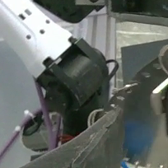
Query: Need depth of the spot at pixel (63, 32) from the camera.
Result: ~19.5 inches
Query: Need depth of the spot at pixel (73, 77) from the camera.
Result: ~18.7 inches
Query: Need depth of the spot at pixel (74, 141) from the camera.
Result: ~4.5 inches
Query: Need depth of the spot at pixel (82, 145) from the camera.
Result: ~4.3 inches
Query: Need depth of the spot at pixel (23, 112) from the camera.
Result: ~25.6 inches
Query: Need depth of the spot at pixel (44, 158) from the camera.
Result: ~4.0 inches
